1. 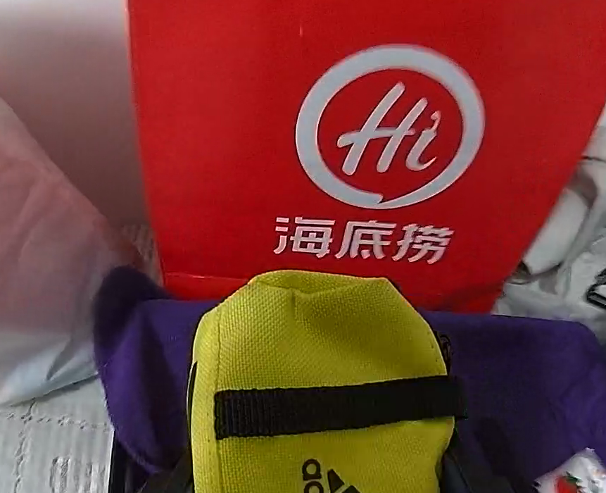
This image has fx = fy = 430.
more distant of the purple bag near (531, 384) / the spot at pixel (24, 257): The purple bag near (531, 384)
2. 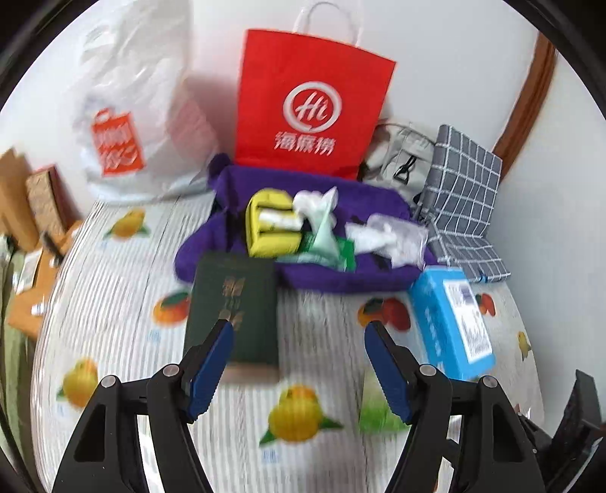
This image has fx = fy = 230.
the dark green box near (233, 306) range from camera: 7.5 inches
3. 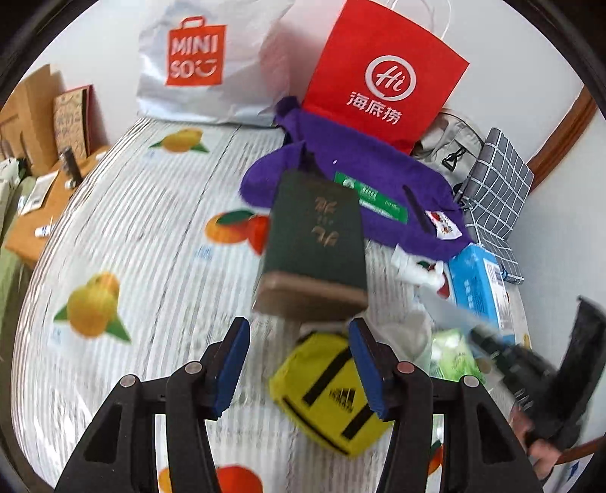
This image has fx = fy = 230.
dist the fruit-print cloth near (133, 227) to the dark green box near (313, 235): 7.1 inches
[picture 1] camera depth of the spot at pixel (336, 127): 7.2 inches
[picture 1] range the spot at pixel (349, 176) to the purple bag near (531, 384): 8.1 inches
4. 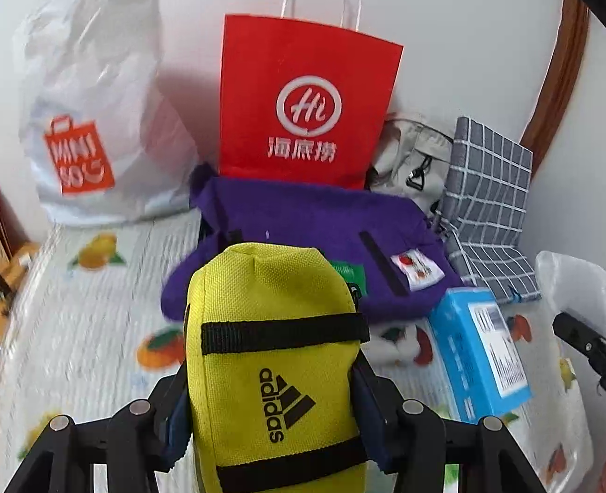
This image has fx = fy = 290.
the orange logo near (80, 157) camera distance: 9.3 inches
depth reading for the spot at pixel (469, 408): 9.4 inches
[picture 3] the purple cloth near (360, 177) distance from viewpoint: 13.2 inches
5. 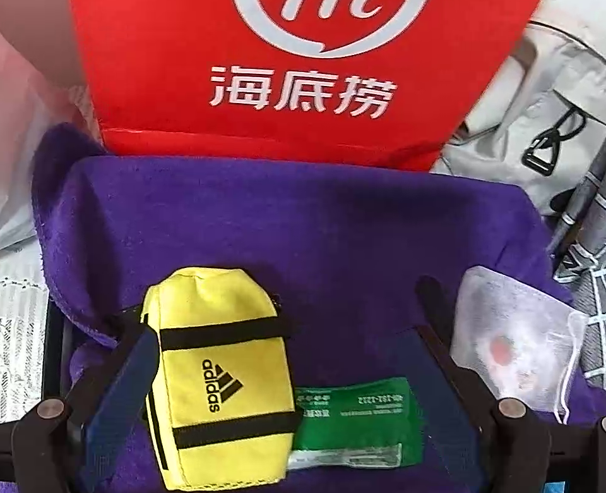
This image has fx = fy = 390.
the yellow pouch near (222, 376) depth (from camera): 6.8 inches
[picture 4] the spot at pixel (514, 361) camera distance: 9.8 inches
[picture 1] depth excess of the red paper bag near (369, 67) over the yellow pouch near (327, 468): 3.2 inches
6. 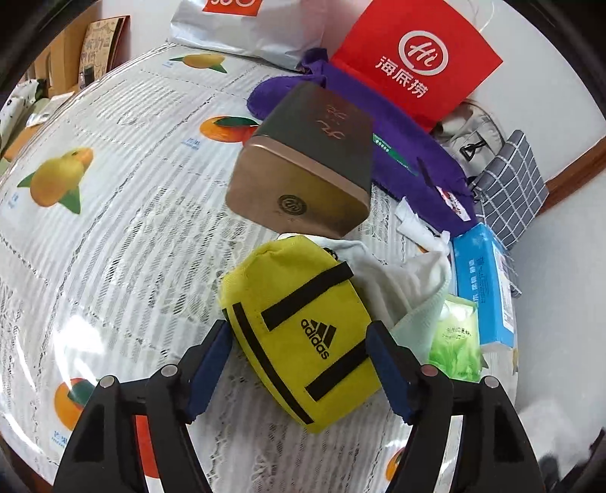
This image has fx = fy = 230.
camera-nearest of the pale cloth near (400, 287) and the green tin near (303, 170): The green tin
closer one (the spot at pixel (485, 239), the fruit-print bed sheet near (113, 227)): The fruit-print bed sheet near (113, 227)
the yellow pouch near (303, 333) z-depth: 4.7 inches
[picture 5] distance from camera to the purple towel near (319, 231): 9.9 inches
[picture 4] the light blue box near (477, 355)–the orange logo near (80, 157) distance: 18.8 inches
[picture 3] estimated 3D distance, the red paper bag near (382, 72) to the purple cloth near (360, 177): 7.4 inches
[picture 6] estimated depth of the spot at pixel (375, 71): 10.7 inches
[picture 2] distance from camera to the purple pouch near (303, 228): 12.3 inches
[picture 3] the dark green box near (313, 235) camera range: 6.7 inches
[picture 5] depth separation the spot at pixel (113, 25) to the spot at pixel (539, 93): 3.7 inches
